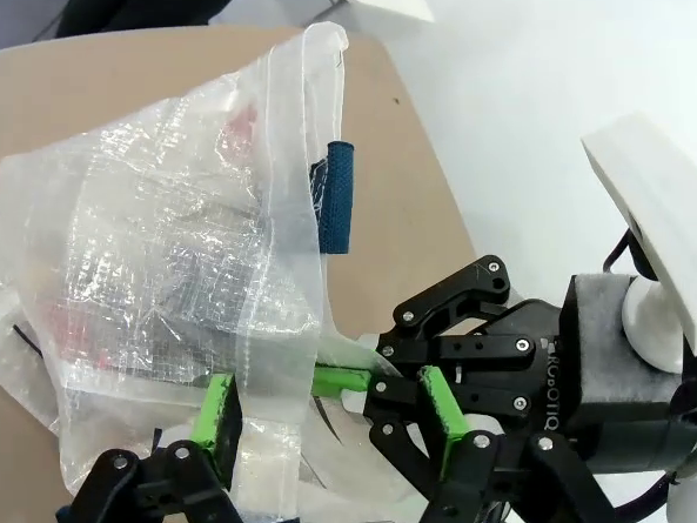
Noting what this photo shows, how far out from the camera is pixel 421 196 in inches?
27.40

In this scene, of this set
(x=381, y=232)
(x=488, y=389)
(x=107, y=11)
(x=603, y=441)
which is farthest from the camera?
(x=107, y=11)

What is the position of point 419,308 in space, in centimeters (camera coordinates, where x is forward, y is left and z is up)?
(18.2, -3.1, -2.0)

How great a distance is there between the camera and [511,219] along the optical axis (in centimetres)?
126.4

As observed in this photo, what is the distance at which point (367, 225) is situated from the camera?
0.55 meters

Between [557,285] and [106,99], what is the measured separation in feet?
4.25

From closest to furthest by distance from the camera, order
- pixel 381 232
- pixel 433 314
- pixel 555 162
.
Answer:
pixel 433 314
pixel 381 232
pixel 555 162

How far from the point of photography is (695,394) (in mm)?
70

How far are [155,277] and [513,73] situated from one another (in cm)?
122.8

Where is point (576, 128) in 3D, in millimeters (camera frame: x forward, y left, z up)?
(1047, -641, 385)

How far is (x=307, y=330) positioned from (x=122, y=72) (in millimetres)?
321

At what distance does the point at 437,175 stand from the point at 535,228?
614 mm

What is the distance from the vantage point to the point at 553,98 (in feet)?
3.46

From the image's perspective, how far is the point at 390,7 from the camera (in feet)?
3.00

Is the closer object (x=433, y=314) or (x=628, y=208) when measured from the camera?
(x=628, y=208)

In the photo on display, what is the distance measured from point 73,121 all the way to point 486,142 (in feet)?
3.85

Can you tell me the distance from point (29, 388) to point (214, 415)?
191mm

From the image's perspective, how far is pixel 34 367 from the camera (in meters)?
0.21

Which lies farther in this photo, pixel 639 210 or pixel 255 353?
pixel 255 353

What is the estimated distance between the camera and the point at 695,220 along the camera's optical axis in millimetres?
72

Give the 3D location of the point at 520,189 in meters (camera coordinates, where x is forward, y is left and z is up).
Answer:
(1.216, -0.523, 0.224)

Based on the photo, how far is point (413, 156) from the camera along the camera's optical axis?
70.8cm

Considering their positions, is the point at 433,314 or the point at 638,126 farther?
the point at 433,314
